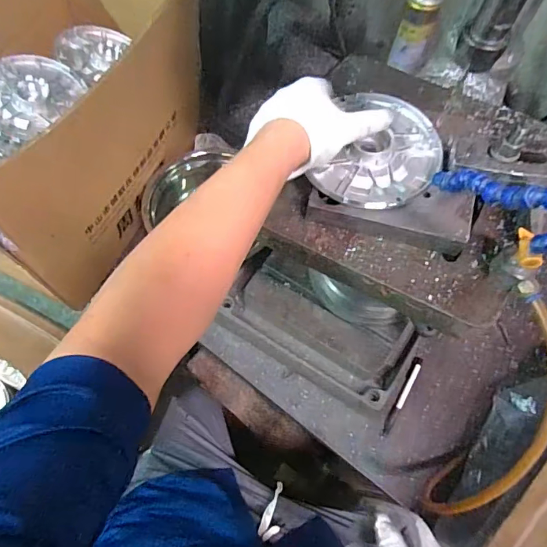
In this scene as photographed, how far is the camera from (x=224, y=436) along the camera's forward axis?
2.311 ft

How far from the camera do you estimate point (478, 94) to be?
1.853 ft

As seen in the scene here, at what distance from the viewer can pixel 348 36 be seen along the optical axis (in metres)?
1.021

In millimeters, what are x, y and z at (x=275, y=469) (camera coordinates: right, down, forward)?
(4, 502, 1069)

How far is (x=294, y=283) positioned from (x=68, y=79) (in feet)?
1.371

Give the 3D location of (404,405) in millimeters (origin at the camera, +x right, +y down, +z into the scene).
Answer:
(202, 211, 689)

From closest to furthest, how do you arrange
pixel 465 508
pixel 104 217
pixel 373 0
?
pixel 465 508
pixel 104 217
pixel 373 0

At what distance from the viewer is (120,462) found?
0.270 meters

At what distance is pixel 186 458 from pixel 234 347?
0.192m

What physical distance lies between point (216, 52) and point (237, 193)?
57.5 cm

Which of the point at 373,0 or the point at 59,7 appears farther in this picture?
the point at 373,0

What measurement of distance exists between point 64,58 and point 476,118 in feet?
1.738

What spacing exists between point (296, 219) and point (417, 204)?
0.115 m

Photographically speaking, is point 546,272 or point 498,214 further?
point 546,272

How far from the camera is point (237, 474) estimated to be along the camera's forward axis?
61.7cm

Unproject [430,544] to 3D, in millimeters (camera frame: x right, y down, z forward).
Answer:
(137, 238, 370)

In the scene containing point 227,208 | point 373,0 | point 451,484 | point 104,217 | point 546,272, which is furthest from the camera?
point 373,0

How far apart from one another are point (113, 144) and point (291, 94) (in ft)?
0.950

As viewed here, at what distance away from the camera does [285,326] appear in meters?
0.670

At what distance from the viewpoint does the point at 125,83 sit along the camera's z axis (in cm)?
57.7

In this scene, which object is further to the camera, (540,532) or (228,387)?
(228,387)

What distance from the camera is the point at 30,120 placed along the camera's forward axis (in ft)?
1.801

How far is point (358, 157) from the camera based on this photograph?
45.5cm
